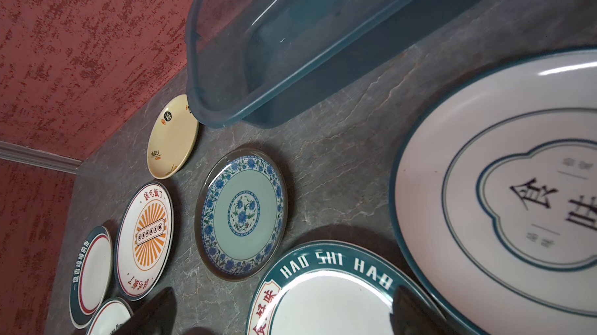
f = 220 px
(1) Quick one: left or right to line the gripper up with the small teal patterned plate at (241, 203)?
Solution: left
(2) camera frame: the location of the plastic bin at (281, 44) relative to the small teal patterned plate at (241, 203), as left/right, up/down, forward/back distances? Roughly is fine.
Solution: right: 51 mm, then up: 209 mm, then forward: 28 mm
